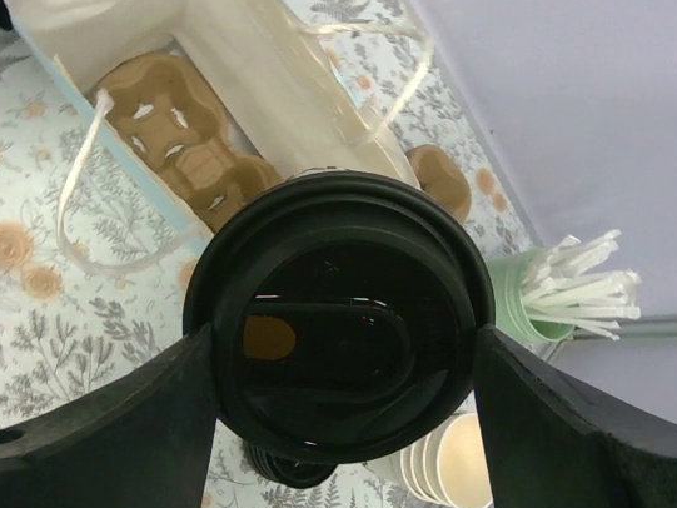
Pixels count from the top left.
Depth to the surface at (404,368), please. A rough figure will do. 14 centimetres, roughly.
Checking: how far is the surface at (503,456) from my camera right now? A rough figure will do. 11 centimetres from the camera.
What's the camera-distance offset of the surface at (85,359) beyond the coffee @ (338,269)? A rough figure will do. 34 centimetres farther.
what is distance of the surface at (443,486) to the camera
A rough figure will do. I'd estimate 47 centimetres.
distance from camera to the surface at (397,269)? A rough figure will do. Close to 14 centimetres.
